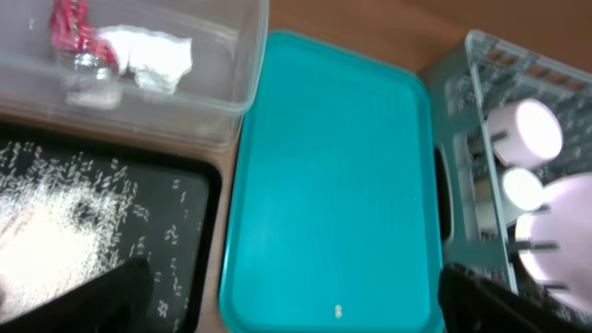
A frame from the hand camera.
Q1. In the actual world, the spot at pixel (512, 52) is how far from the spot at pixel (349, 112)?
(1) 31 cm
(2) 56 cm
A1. 1

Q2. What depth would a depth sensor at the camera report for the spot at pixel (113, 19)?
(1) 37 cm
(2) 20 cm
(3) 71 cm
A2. 1

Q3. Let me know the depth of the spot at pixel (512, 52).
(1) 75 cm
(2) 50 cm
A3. 2

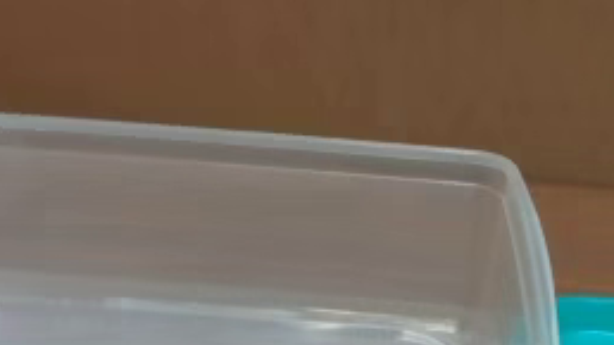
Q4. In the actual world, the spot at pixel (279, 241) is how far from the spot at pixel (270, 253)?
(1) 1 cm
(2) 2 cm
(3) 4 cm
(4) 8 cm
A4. 1

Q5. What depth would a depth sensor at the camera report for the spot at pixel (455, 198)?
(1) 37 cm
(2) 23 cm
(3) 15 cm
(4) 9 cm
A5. 1

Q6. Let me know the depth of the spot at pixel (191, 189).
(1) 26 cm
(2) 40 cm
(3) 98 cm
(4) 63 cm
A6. 2

